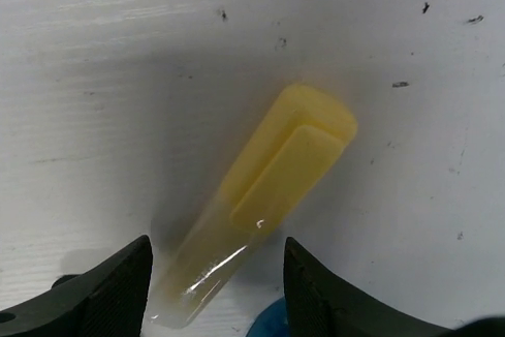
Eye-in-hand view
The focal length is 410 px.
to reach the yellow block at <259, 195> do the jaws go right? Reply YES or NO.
YES

